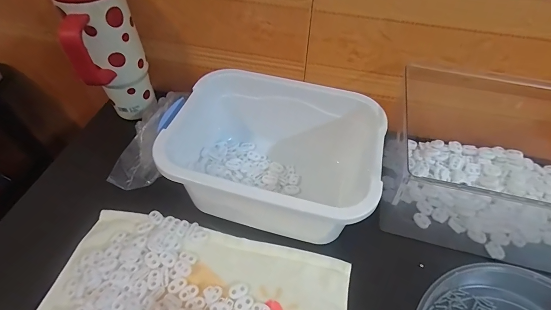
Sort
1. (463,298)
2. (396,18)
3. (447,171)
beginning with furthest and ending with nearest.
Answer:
(447,171) → (396,18) → (463,298)

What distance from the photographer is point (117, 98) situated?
505 mm

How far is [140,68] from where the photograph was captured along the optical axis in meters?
0.477

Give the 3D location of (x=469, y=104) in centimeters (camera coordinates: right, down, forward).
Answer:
(31.3, -8.1, 48.6)

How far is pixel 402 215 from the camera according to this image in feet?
1.379

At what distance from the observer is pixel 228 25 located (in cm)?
46.8

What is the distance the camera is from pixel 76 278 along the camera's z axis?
0.354m

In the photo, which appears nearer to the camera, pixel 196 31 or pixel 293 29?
pixel 293 29

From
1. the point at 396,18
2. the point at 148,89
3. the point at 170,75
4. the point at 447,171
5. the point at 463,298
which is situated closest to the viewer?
the point at 463,298

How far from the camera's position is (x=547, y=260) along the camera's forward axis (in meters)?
0.384

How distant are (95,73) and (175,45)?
14.1 centimetres

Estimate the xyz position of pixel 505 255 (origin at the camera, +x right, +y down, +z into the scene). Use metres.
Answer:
(0.294, 0.128, 0.385)

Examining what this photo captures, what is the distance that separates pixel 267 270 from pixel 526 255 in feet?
1.091

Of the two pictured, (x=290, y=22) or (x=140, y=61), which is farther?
(x=140, y=61)

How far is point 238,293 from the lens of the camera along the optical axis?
1.137ft

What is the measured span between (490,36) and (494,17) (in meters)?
0.023

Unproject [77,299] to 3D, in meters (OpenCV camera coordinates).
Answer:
(-0.222, 0.162, 0.337)

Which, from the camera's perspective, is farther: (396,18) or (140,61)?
(140,61)

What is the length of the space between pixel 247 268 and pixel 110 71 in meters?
0.343

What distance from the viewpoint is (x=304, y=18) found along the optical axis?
41.4cm

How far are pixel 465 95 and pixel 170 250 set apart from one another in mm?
489

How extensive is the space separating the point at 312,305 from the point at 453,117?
383mm

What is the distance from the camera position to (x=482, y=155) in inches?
18.15
